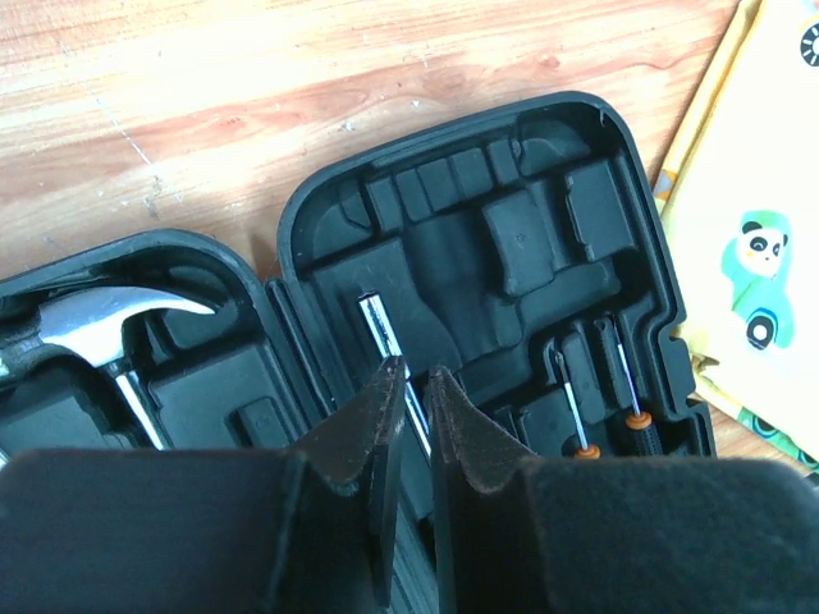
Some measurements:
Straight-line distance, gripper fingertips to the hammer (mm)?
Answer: 106
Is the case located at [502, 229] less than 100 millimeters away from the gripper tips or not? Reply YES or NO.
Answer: YES.
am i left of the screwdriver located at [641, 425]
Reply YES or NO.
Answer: YES.
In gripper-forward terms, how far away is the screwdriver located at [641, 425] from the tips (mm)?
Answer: 25
